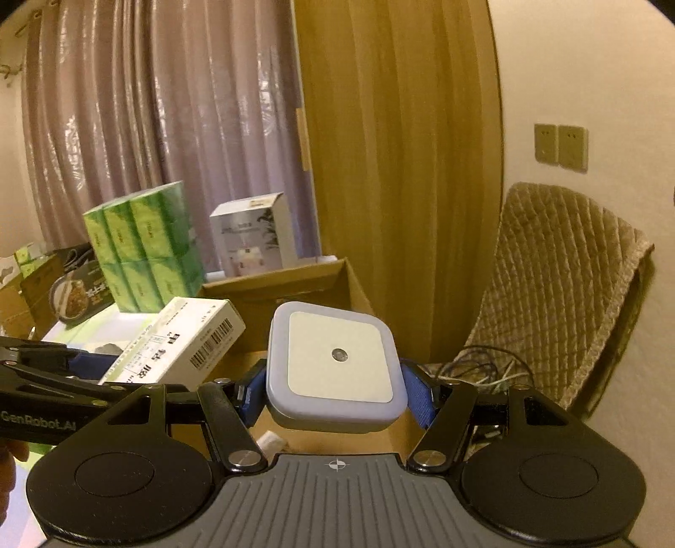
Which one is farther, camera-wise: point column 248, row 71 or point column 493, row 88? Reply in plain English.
Point column 248, row 71 is further away.
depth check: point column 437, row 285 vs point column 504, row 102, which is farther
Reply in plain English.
Point column 437, row 285 sits farther back.
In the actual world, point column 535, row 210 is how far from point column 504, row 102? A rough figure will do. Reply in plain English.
Just about 32 centimetres.
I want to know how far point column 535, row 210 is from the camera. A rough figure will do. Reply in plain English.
54 centimetres, roughly.
